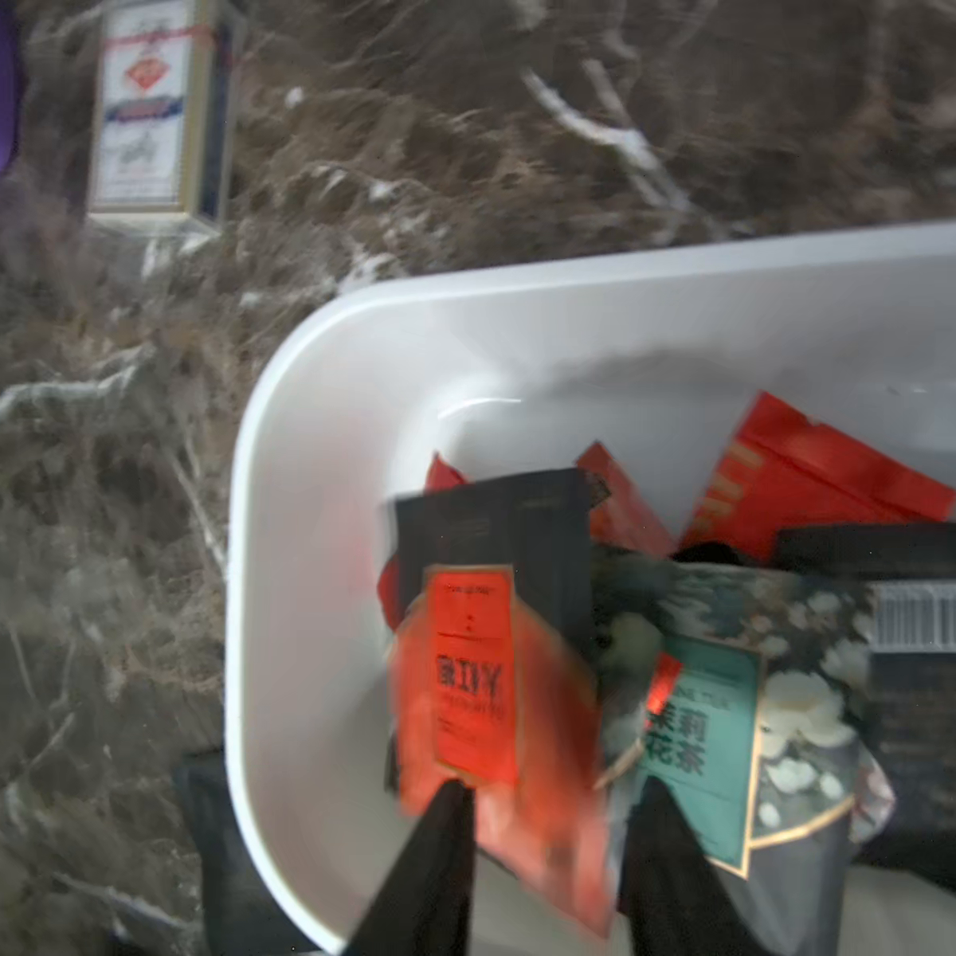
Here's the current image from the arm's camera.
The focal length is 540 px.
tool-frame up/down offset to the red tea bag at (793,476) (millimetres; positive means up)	25
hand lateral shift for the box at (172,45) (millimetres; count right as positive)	-154
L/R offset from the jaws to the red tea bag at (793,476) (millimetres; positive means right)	68
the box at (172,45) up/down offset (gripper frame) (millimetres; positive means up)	141
